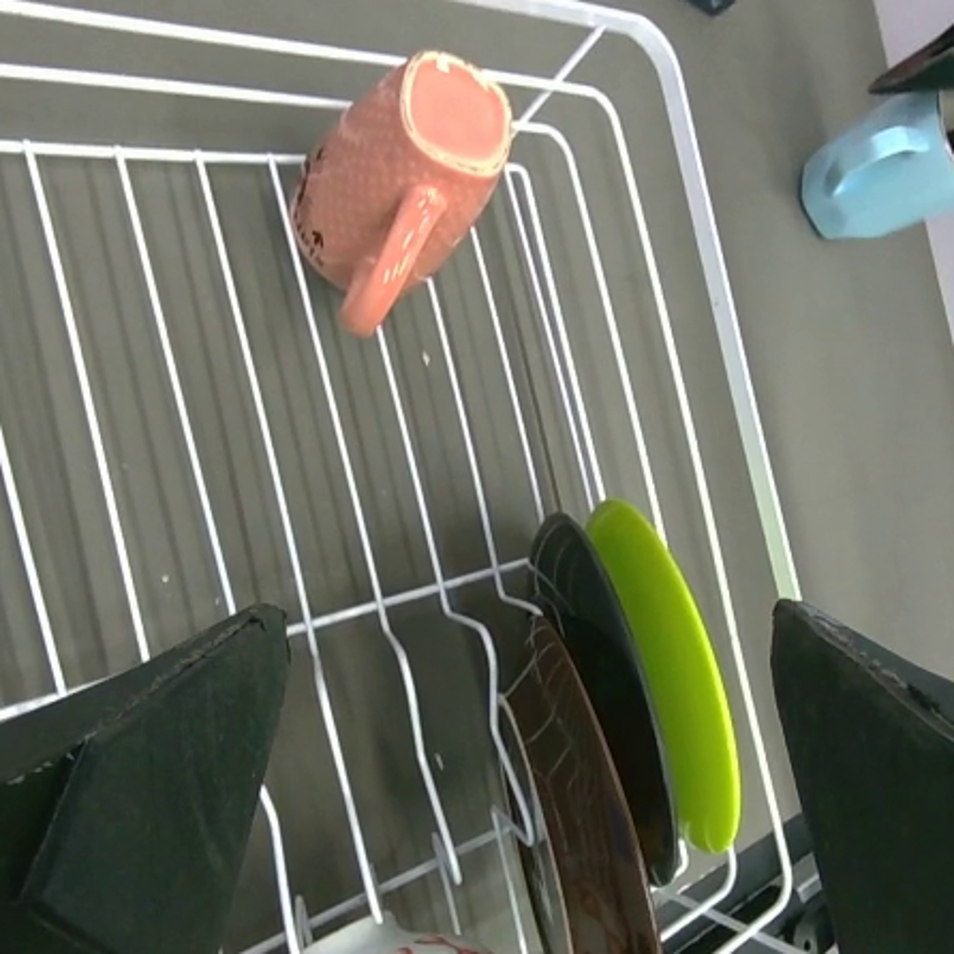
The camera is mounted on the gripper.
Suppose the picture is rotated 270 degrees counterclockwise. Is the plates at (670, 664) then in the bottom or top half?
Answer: Bottom.
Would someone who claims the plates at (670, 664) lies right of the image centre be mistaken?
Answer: No.
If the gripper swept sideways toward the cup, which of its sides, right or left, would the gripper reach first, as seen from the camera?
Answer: Right.
